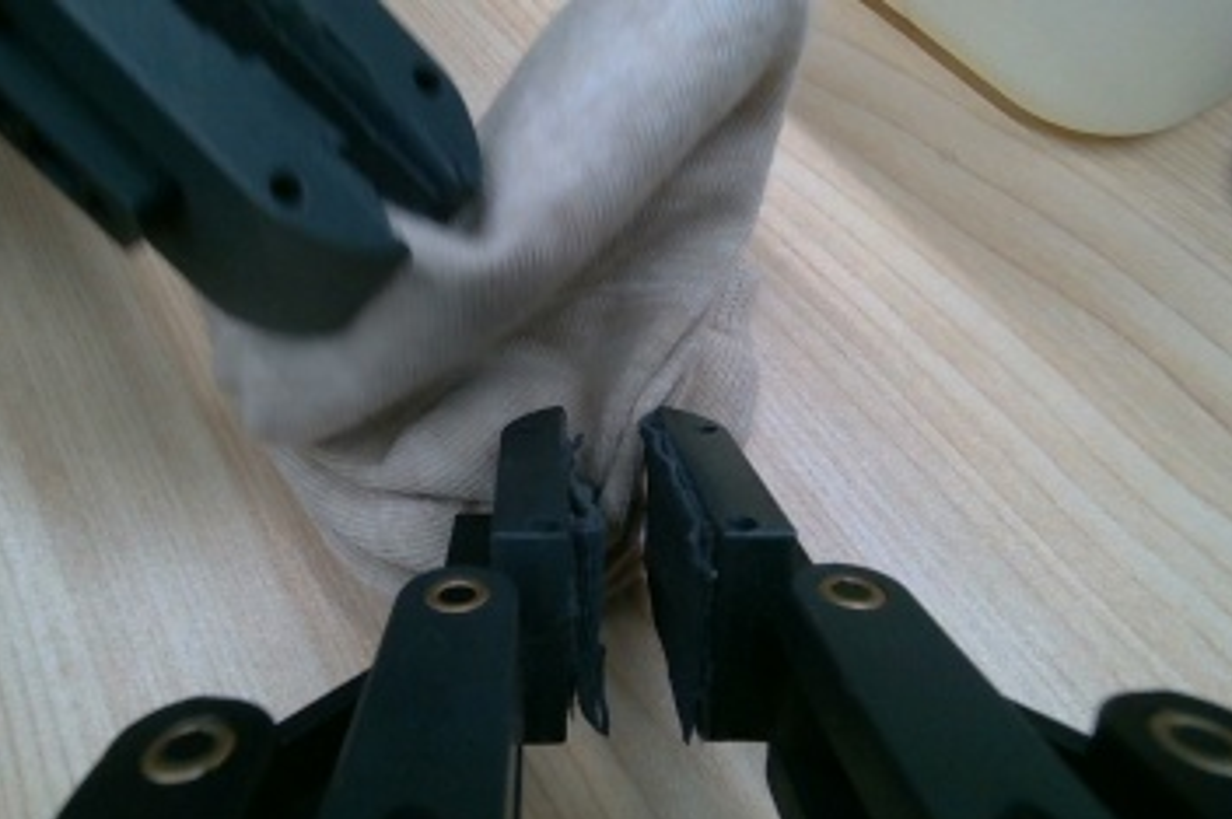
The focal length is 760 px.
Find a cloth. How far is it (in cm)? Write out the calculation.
Pixel: (600, 351)
Opposite edges: (316, 514), (786, 105)
Size in the image = sqrt((786 - 316)^2 + (514 - 105)^2) = 623 px
Physical size ≈ 7.1 cm
Depth = focal length * physical size / size in the image = 760 * 7.1 / 623 = 8.7 cm
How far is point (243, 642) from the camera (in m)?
0.110
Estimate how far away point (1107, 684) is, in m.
0.110
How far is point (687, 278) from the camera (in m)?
0.090
